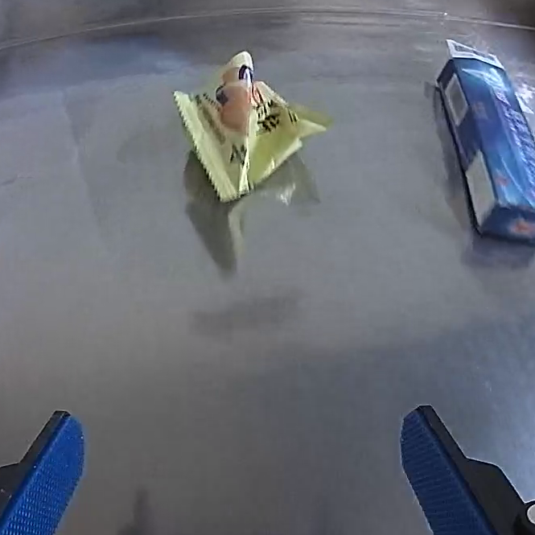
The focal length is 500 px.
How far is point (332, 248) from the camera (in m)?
0.220
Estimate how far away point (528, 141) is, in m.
0.232
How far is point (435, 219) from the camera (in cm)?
23.3
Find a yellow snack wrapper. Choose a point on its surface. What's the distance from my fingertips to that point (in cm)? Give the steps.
Where the fingertips would meet: pixel (240, 414), depth ≈ 13.1 cm
Yellow snack wrapper: pixel (243, 129), depth ≈ 20.2 cm
Forward = object depth − fingertip depth = 20.2 − 13.1 = 7.1 cm
Right of the fingertips ≈ 0.1 cm
Down from the fingertips ≈ -10.1 cm
Total distance = √(forward² + right² + down²) = √(7.1² + 0.1² + (-10.1)²) = 12.3 cm
